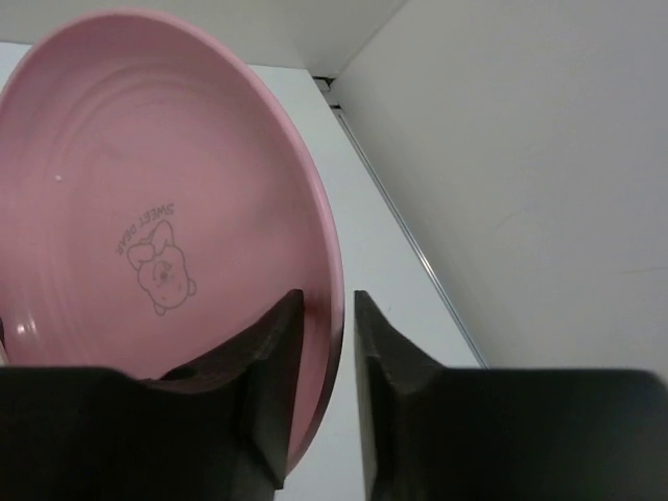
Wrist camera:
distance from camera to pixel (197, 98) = 15.9cm
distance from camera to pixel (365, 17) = 59.1cm
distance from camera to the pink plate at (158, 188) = 17.7cm
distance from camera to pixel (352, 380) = 43.0cm
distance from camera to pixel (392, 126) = 66.3cm
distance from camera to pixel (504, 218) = 58.9cm
